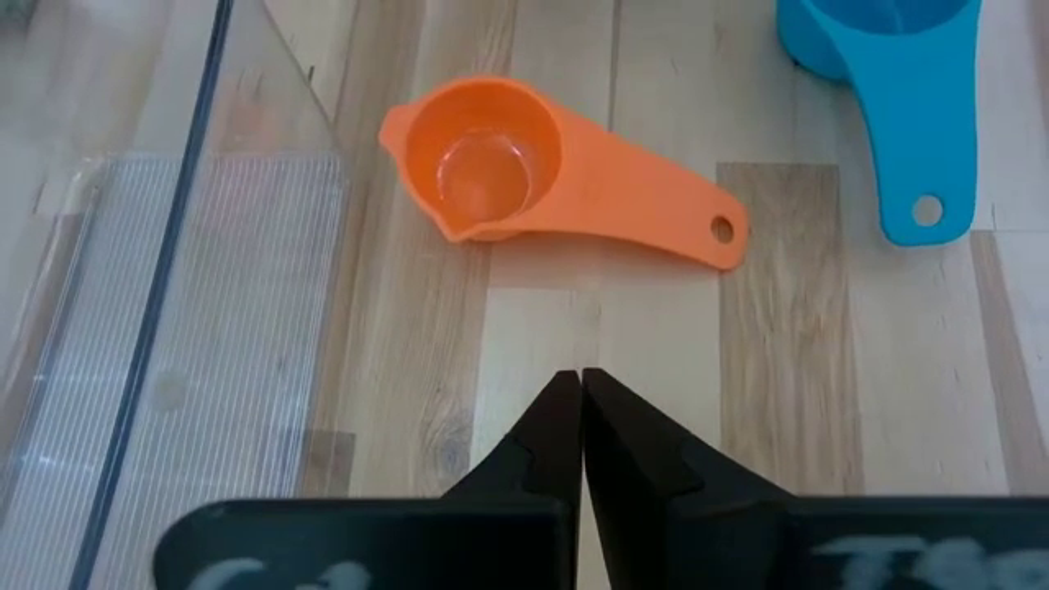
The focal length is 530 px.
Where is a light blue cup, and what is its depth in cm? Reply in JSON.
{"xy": [890, 46], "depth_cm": 17.7}
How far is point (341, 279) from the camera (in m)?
0.211
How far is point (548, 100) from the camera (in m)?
0.189
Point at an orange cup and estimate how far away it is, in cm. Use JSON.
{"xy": [512, 166], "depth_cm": 21.1}
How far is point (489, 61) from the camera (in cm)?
23.3
